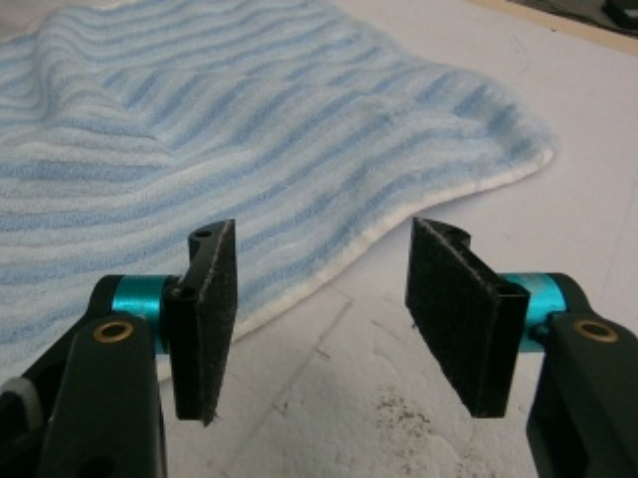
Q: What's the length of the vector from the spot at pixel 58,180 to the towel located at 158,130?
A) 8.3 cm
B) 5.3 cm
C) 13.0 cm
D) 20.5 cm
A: B
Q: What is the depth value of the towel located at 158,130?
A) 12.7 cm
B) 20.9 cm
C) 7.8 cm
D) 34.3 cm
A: B
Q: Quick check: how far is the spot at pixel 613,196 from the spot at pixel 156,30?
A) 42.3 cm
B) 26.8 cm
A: B
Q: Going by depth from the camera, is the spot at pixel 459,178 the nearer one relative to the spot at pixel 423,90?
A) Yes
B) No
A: A
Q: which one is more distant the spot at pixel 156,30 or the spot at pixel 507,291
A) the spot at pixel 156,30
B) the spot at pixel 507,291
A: A
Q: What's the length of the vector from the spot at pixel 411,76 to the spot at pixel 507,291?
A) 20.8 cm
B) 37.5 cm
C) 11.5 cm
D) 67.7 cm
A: A
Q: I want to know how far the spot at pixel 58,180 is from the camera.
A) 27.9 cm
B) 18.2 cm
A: B
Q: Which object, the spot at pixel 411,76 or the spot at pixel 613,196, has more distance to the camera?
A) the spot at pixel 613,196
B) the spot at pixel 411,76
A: B
